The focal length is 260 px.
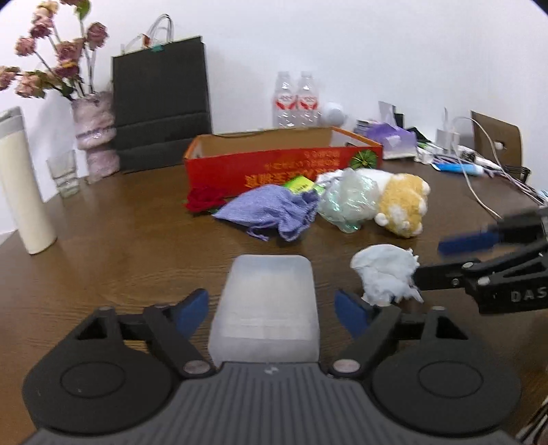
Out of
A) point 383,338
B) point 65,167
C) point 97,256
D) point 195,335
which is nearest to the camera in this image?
point 383,338

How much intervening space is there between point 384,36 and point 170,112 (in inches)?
27.60

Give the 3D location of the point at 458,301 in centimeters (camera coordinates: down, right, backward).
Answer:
(6.5, 16.9, -18.2)

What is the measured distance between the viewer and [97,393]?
4.0cm

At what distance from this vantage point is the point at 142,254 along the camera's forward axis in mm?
268

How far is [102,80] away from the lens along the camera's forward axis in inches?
21.01

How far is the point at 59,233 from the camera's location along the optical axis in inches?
12.63

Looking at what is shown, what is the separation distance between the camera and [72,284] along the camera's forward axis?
217 millimetres

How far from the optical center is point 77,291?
210 mm

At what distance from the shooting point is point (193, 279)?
0.758 feet

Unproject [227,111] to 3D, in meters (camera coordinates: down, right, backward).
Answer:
(-0.338, -0.131, -0.668)

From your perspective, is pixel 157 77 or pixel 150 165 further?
pixel 150 165

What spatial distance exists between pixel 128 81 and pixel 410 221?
0.661 metres

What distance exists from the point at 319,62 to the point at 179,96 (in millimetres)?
413

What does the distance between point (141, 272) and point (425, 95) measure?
98.8 cm

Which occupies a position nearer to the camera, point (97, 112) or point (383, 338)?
point (383, 338)

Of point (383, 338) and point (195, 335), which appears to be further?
point (195, 335)

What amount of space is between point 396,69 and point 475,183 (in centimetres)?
47.4

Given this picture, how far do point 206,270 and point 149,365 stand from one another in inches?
7.46

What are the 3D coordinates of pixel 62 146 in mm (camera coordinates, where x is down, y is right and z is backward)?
(-274, -695, -595)

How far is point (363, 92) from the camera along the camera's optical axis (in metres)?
0.690

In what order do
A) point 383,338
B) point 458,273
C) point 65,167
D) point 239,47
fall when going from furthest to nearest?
point 239,47, point 65,167, point 458,273, point 383,338

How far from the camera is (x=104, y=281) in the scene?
0.225m
